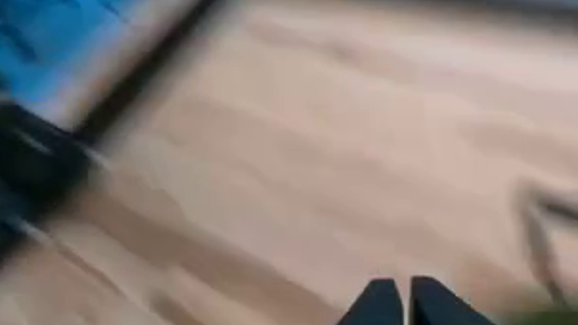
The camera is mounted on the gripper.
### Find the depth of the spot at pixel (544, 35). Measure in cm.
55.1 cm.

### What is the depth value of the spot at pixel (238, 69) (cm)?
73.7 cm.

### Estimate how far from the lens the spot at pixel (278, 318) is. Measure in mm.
499 mm.

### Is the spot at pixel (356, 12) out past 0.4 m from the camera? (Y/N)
Y.

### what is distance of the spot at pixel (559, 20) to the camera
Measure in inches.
21.8 in.

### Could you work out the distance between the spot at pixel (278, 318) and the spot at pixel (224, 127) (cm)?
25.4 cm.

